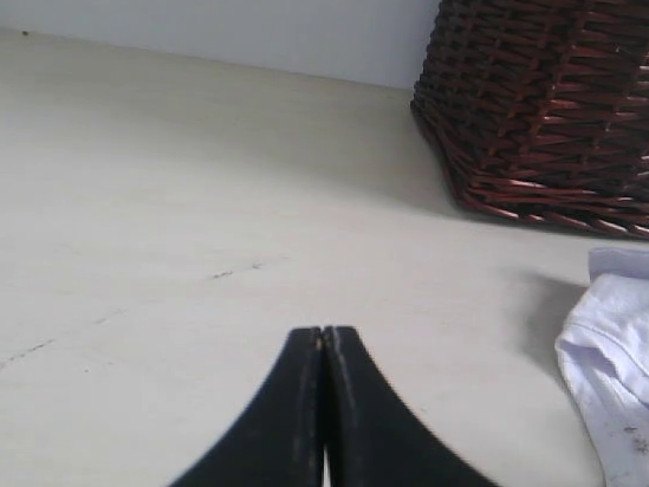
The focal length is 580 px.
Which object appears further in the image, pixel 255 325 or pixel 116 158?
pixel 116 158

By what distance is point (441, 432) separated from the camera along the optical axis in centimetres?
32.1

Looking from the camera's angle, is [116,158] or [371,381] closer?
[371,381]

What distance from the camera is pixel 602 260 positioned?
420 millimetres

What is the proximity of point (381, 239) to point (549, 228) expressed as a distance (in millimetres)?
163

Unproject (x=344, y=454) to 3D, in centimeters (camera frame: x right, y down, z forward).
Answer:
(0.3, 2.7, 7.5)

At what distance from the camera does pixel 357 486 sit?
6.7cm

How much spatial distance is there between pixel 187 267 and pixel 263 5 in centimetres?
37.6

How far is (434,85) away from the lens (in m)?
0.589

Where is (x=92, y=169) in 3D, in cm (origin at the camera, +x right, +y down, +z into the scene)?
(-17.9, -5.7, 44.7)

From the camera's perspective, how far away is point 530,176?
1.536 ft

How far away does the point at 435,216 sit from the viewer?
49.1 cm

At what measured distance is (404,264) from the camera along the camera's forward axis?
0.431 meters

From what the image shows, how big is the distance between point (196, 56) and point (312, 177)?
0.861 ft

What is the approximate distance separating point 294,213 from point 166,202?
0.098m

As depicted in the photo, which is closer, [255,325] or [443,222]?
[255,325]

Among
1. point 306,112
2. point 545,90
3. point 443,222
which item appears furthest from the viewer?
point 306,112

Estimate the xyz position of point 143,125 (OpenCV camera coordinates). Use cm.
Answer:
(-16.2, -10.5, 51.6)

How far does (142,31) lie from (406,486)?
0.664 m

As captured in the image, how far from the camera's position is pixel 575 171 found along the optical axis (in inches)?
18.37

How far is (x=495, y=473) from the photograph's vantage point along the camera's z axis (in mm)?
307

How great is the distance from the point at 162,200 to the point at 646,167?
37.7 centimetres

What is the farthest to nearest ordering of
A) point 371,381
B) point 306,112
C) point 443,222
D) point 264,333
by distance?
point 306,112
point 443,222
point 264,333
point 371,381
